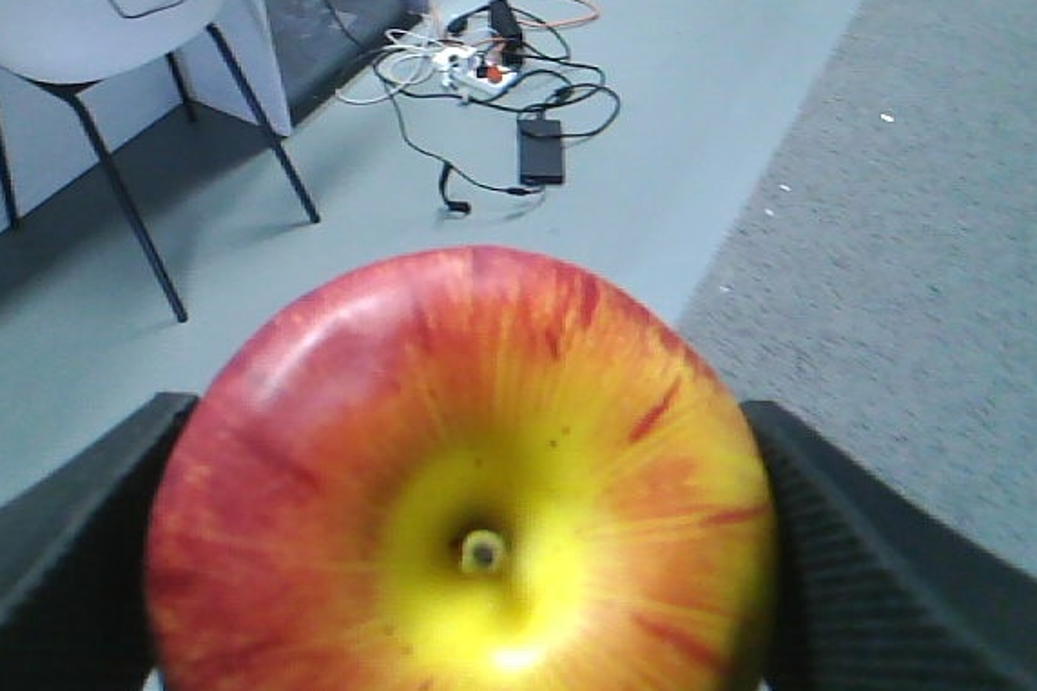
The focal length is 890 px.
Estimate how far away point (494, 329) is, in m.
0.099
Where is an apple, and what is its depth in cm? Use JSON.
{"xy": [463, 483], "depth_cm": 9.6}
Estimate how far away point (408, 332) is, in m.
0.098
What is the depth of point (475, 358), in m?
0.097
